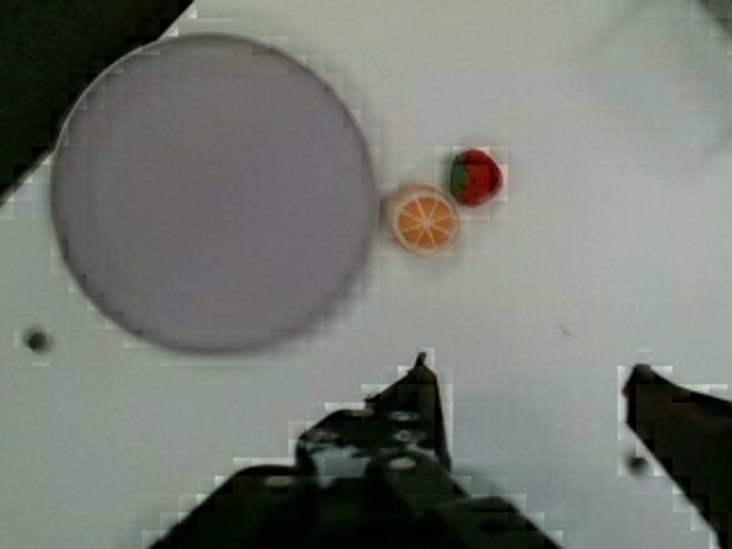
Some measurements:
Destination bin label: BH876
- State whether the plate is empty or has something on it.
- Empty
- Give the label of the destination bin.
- BH876
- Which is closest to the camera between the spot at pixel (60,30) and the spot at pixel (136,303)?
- The spot at pixel (136,303).
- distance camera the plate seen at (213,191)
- 530 mm.
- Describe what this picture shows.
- A robot gripper is over a white surface with a round grey plate, a small orange slice and a small strawberry on it.
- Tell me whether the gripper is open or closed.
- The gripper is open.
